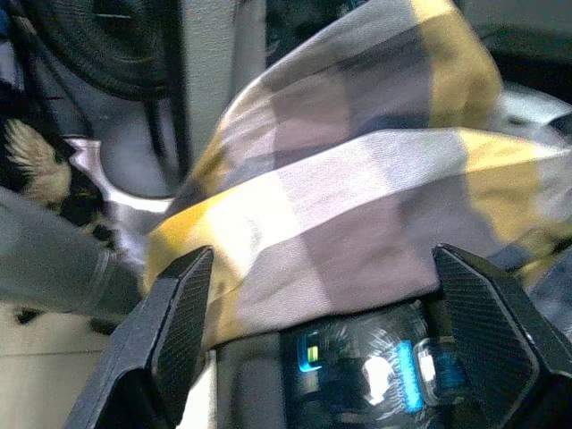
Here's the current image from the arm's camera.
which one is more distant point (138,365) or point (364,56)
Point (364,56).
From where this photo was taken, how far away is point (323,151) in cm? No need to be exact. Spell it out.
Thirteen centimetres.
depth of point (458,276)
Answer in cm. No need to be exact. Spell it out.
Ten centimetres.
